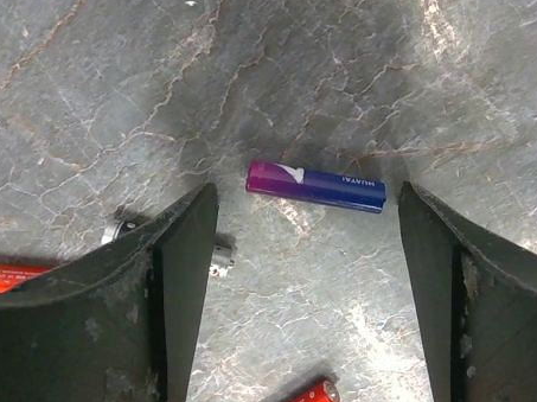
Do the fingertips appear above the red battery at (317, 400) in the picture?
Yes.
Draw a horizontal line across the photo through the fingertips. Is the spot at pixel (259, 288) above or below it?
Below.
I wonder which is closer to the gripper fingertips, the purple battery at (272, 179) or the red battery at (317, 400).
The purple battery.
